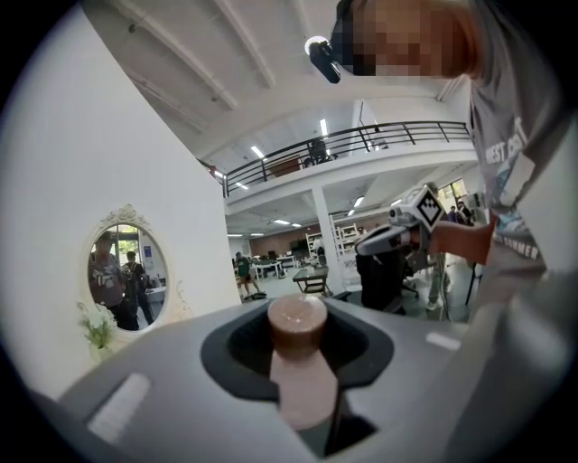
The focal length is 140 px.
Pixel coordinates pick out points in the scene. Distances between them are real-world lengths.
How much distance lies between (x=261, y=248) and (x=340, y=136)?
16.979 ft

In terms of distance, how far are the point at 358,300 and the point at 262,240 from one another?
4.751 m

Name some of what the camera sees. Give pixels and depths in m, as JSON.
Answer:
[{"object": "bottle", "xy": [297, 317], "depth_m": 0.087}]

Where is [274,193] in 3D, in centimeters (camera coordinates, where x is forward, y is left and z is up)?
(305.2, 41.2, 89.5)

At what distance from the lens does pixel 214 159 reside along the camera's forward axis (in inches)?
176.00

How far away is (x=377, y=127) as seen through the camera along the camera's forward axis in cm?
255.0

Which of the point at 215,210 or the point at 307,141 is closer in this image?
the point at 215,210

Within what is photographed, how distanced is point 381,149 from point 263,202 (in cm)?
297.9

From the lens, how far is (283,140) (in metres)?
4.313

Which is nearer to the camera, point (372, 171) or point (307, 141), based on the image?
point (372, 171)

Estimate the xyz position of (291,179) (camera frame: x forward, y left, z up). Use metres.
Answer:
(2.891, 0.018, 1.177)

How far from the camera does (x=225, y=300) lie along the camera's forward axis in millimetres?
1134

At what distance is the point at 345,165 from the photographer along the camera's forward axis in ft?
8.730

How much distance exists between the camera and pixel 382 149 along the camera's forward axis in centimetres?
245.0

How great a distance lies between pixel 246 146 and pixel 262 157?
1.616 metres

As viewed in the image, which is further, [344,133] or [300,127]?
[300,127]

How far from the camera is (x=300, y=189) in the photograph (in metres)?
2.898

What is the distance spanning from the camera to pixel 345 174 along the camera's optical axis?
269.5 centimetres
